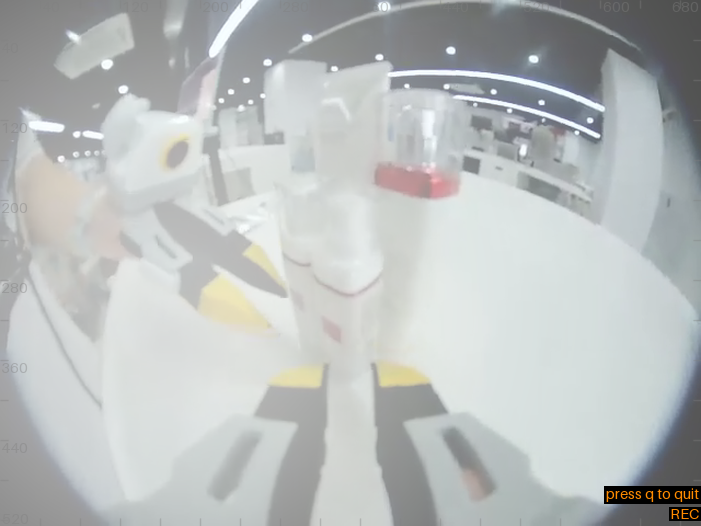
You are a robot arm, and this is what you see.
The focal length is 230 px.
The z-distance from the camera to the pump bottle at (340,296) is 10.2 cm.
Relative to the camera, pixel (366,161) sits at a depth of 11.8 cm.
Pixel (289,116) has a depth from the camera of 330.1 cm.
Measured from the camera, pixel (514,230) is 36.0 cm away.
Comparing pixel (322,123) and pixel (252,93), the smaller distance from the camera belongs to pixel (322,123).
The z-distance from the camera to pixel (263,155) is 172.1 cm.
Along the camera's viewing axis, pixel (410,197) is 9.8 cm out.
